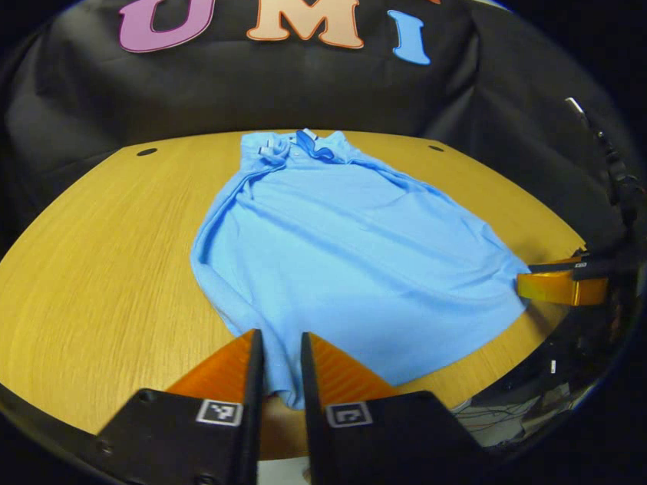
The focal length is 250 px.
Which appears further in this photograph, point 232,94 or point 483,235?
point 232,94

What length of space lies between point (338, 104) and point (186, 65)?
1.478 feet

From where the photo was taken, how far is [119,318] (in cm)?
13.3

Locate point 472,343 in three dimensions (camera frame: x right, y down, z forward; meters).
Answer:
(0.125, 0.091, 0.157)

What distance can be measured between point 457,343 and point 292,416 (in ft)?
0.437

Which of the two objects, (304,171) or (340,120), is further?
(340,120)

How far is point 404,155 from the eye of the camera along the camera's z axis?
0.536 m

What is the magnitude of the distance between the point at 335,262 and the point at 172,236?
16.9cm

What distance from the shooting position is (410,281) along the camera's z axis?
7.58 inches

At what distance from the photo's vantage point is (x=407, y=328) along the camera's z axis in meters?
0.166

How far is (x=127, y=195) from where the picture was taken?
27.8cm

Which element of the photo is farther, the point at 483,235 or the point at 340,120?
the point at 340,120

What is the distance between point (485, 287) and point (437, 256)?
6.4 centimetres

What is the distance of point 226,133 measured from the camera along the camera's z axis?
576 mm

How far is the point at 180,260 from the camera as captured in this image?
0.196m

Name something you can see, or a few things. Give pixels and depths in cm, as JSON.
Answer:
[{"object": "blue shirt", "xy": [348, 260], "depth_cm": 21.6}]

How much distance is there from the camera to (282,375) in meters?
0.118

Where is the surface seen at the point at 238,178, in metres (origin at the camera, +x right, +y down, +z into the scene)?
(-0.113, -0.099, 0.306)
